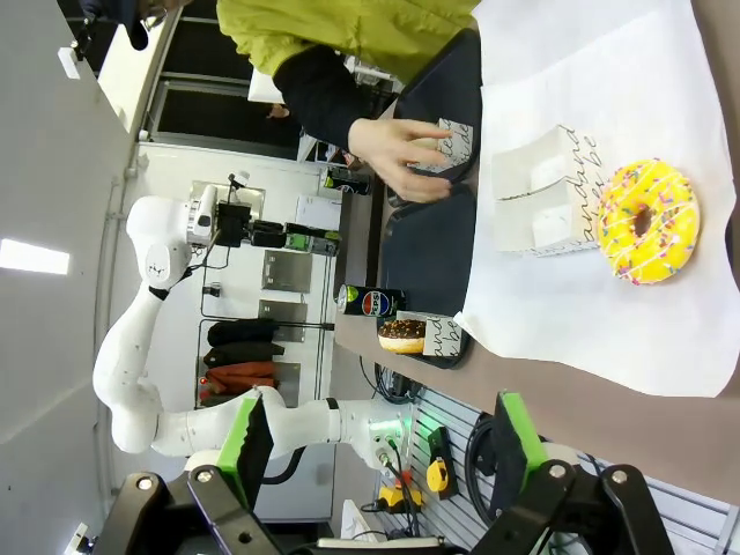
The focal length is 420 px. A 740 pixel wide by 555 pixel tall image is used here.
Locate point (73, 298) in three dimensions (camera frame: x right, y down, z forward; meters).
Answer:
(-1.915, 0.084, 2.220)

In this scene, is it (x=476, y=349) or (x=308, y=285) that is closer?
(x=476, y=349)

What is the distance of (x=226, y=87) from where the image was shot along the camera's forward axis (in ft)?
10.71

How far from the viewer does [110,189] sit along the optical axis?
2582mm

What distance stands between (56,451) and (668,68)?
300.9cm

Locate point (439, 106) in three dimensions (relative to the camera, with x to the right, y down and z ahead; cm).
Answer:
(11.9, -30.9, 67.2)

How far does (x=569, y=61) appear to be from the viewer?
13.54 inches

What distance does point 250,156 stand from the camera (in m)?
3.30

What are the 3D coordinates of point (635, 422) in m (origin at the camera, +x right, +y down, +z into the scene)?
(0.215, 0.111, 0.280)

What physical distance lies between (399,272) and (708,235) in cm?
58.6

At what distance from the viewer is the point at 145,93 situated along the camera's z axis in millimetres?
2895

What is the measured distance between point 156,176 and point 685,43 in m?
3.56

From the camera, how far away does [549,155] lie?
1.123ft

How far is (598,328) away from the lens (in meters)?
0.32

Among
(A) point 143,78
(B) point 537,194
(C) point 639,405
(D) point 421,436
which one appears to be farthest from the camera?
(A) point 143,78

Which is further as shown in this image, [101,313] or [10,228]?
[101,313]

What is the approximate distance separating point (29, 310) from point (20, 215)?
51.7 cm

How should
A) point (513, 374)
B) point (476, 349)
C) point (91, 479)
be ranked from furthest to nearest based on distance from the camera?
point (91, 479) > point (476, 349) > point (513, 374)

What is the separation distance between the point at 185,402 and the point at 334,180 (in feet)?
9.55

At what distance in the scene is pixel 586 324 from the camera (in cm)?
33.0

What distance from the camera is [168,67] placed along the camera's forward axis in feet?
10.16

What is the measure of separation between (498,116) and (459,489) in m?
0.69

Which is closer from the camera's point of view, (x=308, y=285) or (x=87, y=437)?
(x=87, y=437)
